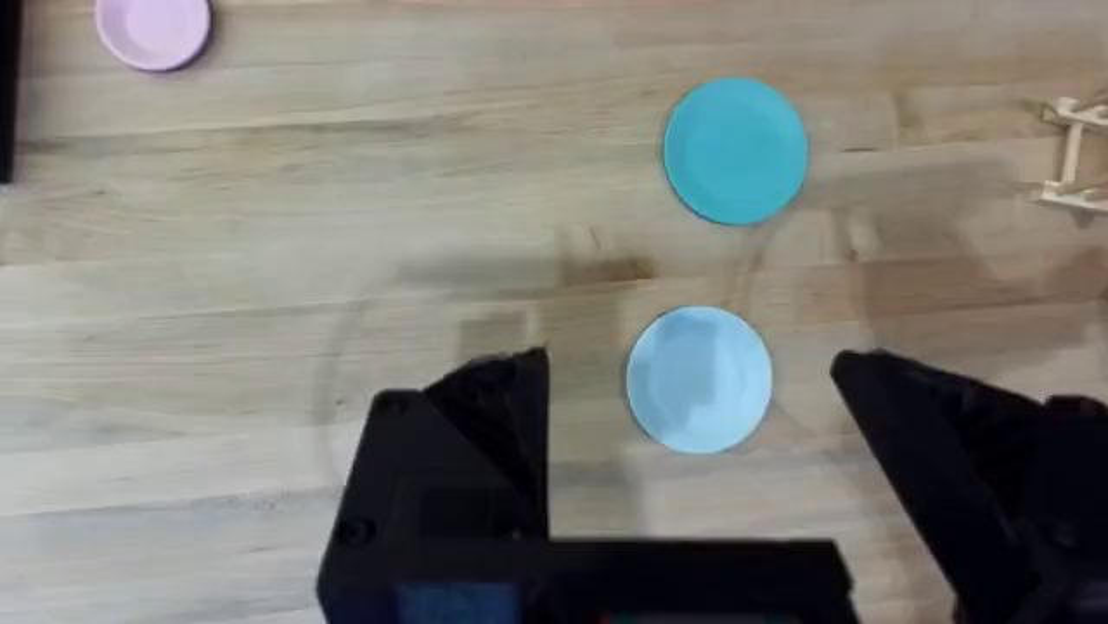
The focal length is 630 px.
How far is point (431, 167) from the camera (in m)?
0.49
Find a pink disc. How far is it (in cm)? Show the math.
Location: (154, 28)
Edge pixels: (99, 36), (212, 36)
Apparent size = 212 - 99 = 113 px
True size ≈ 8.0 cm
Depth = focal length * true size / apparent size = 630 * 8.0 / 113 = 44.6 cm
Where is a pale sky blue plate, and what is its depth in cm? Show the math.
Location: (696, 380)
Edge pixels: (625, 379), (773, 379)
Apparent size = 773 - 625 = 148 px
True size ≈ 11.6 cm
Depth = focal length * true size / apparent size = 630 * 11.6 / 148 = 49.4 cm
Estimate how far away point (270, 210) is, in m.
0.48
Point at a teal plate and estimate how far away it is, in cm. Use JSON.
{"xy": [736, 148], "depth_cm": 49.7}
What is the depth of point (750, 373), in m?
0.49
